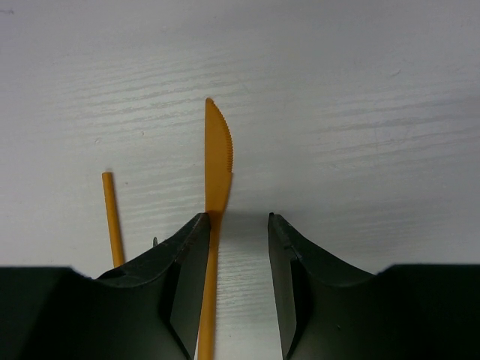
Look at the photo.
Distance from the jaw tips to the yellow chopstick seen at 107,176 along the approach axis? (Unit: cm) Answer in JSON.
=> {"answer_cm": 2.1}
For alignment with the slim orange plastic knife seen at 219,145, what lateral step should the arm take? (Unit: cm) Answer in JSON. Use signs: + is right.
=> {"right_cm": -0.9}
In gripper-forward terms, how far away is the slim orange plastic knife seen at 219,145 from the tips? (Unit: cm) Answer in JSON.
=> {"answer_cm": 2.6}
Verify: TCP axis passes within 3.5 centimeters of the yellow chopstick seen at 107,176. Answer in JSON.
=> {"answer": false}
